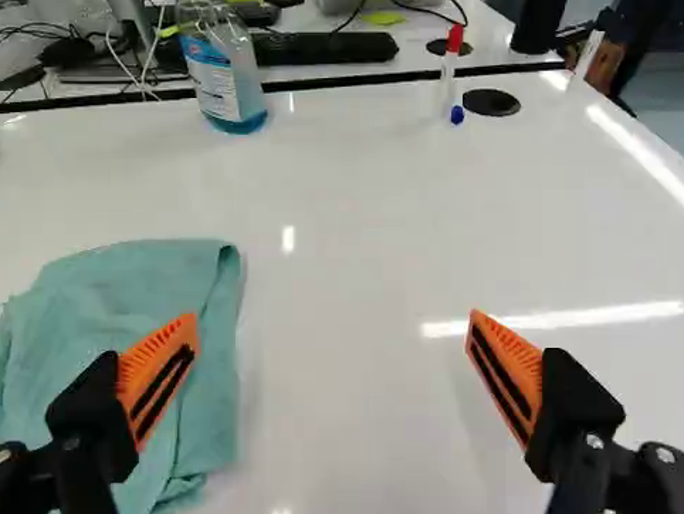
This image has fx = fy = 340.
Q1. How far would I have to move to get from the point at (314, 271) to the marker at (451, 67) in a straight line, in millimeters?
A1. 347

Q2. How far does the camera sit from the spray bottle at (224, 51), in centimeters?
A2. 39.9

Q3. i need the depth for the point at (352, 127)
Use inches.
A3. 19.4

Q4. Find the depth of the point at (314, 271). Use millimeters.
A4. 324

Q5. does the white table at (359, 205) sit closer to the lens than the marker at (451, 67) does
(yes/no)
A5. yes

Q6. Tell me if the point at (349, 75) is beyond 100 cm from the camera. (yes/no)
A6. no

